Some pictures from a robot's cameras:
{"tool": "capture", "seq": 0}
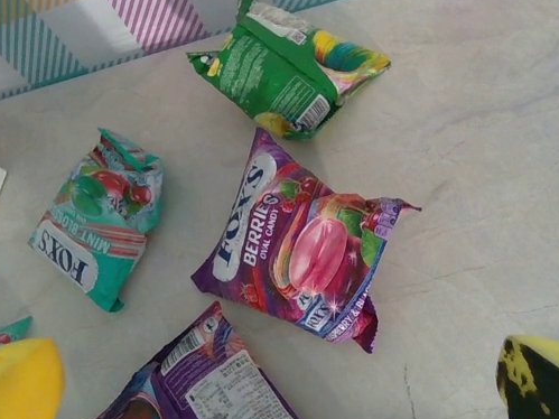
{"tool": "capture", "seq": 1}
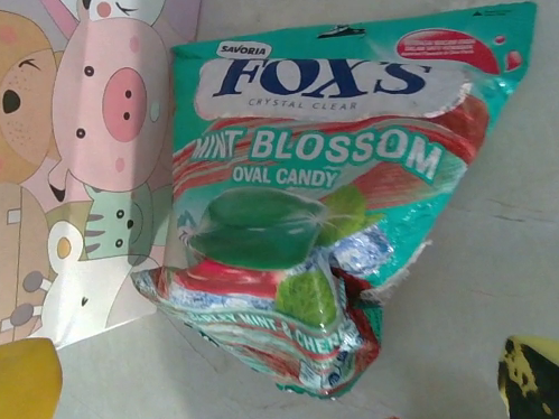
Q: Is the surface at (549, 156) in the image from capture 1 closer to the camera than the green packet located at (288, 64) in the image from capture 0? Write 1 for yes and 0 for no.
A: 1
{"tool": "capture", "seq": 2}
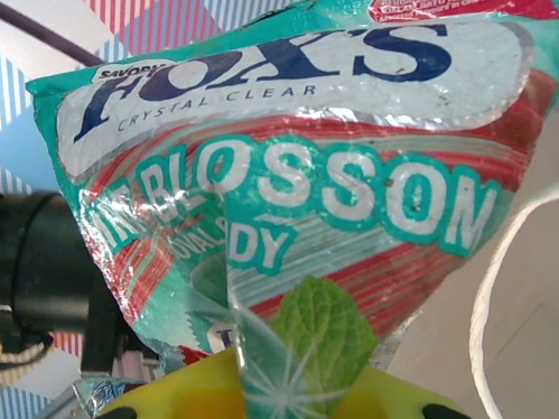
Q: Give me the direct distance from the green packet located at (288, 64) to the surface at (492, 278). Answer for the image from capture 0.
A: 22.5 centimetres.
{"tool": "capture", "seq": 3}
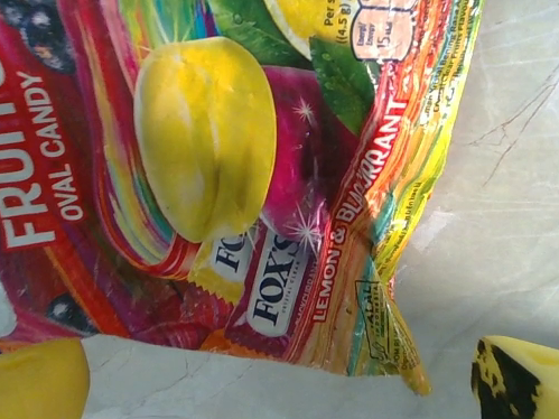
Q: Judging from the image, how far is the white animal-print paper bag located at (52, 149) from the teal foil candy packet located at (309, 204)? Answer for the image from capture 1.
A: 9.4 centimetres.
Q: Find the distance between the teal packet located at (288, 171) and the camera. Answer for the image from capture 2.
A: 6.2 centimetres.
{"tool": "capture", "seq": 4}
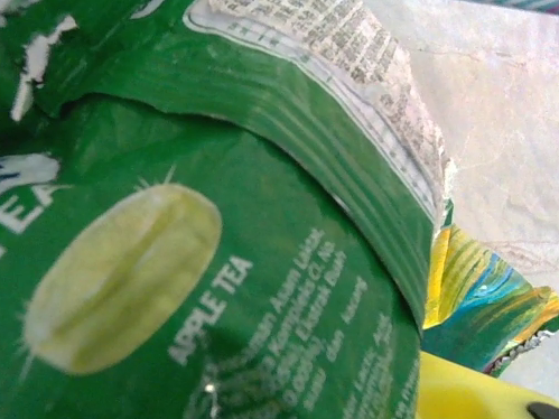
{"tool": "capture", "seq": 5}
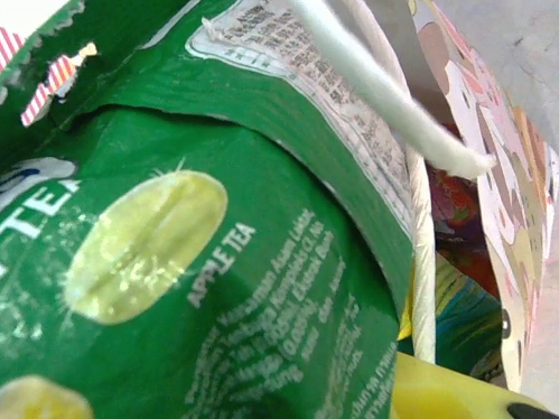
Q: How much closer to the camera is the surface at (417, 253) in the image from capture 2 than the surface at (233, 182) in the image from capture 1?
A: 8.1 centimetres.
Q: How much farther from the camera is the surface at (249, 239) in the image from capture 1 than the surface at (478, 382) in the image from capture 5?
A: 5.1 centimetres.
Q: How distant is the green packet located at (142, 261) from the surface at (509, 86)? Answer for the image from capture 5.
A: 37.2 centimetres.
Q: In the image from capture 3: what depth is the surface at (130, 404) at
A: 19.7 centimetres.
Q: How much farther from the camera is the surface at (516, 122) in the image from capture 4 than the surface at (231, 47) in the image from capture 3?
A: 8.7 centimetres.
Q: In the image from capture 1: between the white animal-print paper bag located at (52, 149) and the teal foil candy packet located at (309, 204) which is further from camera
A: The white animal-print paper bag.
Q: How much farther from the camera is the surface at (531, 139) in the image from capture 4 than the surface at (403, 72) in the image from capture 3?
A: 8.6 centimetres.
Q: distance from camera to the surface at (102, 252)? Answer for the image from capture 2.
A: 9.2 centimetres.
